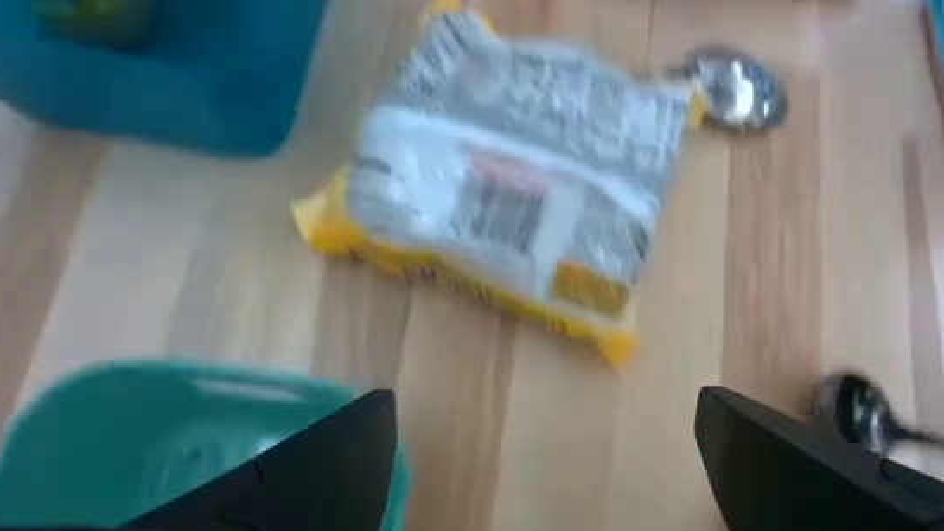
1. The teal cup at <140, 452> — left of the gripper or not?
yes
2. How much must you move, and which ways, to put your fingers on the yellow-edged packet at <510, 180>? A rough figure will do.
left 0 inches, up 1 inch and forward 4 inches
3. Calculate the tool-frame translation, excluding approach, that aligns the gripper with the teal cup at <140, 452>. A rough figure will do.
left 5 inches, down 2 inches
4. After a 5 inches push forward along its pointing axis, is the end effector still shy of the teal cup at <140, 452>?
no
